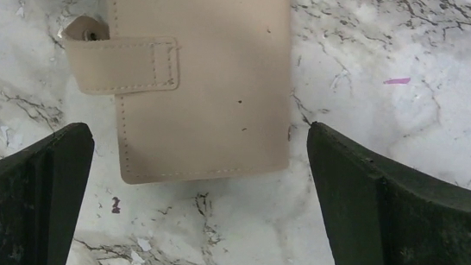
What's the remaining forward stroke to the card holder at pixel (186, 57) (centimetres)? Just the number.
2.9
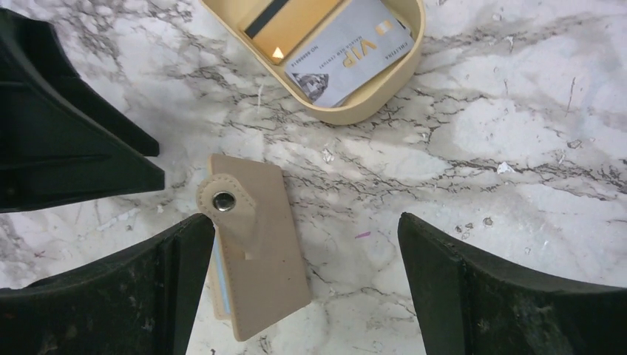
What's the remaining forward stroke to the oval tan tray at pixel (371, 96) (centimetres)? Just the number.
8.8
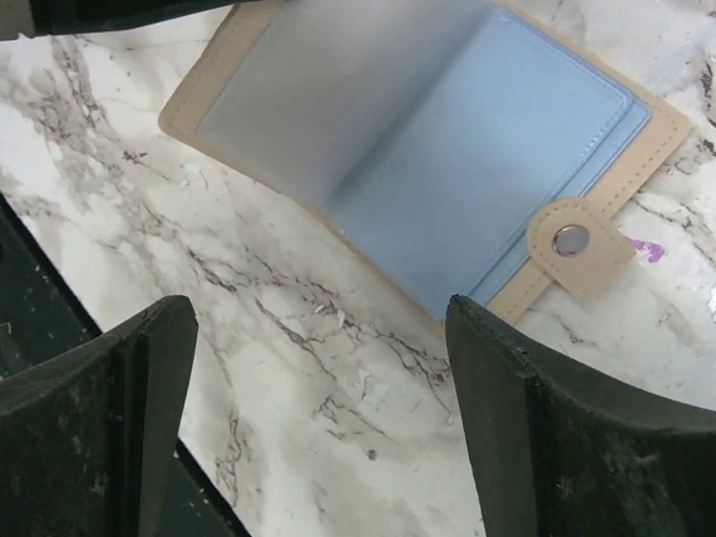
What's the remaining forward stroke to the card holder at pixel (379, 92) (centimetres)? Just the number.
8.0
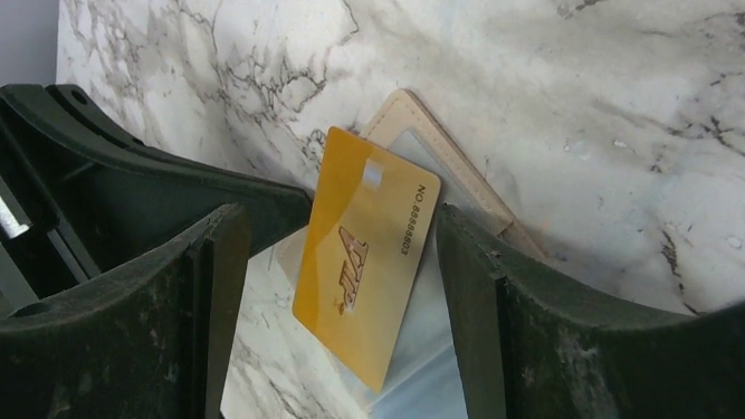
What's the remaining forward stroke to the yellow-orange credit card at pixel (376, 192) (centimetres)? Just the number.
2.0
